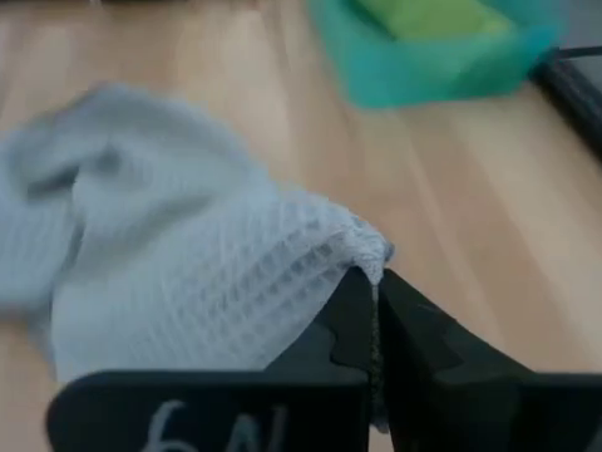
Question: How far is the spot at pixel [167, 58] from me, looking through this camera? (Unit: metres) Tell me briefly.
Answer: Maybe 0.404 meters.

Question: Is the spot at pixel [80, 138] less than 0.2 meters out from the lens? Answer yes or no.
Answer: No.

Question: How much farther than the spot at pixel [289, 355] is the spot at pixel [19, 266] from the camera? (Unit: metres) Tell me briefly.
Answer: The spot at pixel [19, 266] is 0.195 meters farther back.

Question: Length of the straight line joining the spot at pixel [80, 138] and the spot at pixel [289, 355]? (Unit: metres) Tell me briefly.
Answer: About 0.305 meters apart.

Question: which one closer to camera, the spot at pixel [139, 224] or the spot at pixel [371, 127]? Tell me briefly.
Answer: It's the spot at pixel [139, 224].

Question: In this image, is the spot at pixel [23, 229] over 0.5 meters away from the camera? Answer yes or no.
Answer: No.

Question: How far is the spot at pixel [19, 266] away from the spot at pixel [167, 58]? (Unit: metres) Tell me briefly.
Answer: My estimate is 0.241 meters.

